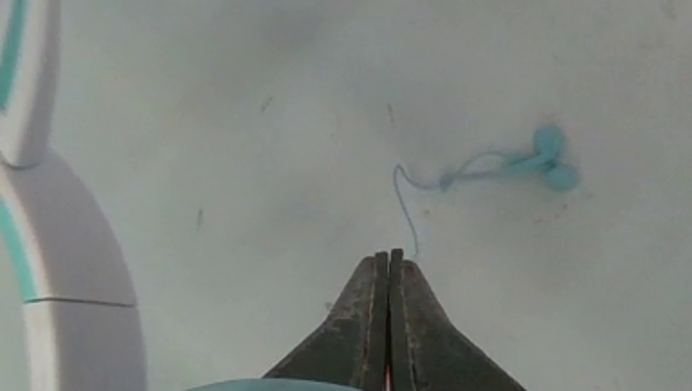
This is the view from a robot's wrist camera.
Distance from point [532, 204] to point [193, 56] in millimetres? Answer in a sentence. That's roughly 199mm.
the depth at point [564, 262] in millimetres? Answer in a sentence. It's roughly 389mm from the lens.
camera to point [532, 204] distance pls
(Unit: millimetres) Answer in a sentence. It's about 399mm away.
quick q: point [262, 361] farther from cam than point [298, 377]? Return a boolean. true
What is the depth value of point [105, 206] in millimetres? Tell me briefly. About 404mm from the camera.
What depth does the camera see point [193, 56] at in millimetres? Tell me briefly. Roughly 429mm.
